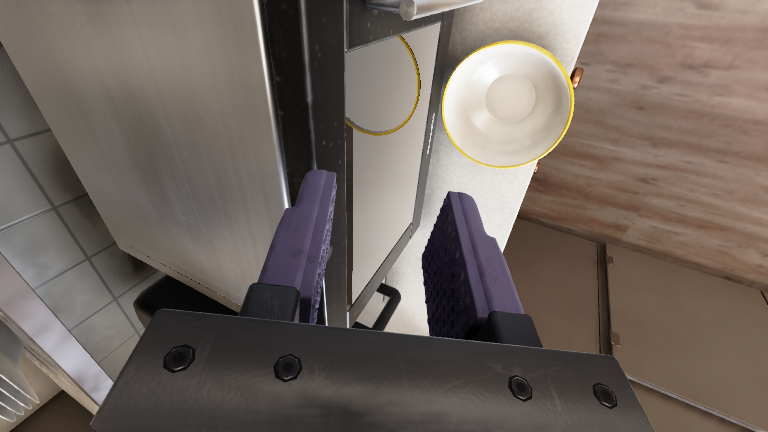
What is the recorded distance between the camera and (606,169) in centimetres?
125.8

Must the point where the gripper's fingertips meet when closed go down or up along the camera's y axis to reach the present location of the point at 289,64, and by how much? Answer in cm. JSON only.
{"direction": "up", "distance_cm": 9.3}

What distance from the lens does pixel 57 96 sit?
348mm

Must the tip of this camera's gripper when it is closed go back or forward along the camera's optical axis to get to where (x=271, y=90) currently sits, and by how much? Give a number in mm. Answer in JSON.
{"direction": "forward", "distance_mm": 88}

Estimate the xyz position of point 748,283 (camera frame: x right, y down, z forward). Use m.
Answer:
(1.357, 0.251, 1.247)

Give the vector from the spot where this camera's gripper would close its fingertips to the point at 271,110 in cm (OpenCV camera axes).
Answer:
(-7.6, -7.3, 9.5)

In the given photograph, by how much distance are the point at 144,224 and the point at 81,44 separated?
21.5cm

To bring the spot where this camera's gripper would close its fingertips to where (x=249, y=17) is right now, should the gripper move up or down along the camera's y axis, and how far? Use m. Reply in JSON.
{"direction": "up", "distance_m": 0.117}

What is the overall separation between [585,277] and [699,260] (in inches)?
20.47

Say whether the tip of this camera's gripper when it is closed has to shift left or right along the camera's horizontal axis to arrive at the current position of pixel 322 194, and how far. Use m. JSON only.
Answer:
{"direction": "left", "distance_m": 0.019}

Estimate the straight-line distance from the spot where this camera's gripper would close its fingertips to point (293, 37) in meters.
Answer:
0.130

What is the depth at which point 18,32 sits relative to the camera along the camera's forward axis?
316 mm

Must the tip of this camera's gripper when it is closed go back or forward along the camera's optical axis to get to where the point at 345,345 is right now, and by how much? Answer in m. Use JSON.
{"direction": "back", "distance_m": 0.068}

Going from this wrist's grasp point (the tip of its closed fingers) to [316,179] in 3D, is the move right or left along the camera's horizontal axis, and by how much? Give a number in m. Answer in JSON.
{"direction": "left", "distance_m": 0.022}

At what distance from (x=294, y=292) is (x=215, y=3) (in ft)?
0.678

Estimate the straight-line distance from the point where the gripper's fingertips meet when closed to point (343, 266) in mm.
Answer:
222

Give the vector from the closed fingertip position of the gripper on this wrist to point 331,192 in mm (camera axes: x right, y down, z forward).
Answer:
(-17, -9, -24)

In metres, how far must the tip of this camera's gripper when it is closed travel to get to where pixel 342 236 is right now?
0.191

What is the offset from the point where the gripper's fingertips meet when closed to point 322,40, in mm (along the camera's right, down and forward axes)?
(-37, -107, 70)

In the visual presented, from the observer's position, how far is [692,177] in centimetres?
115.1
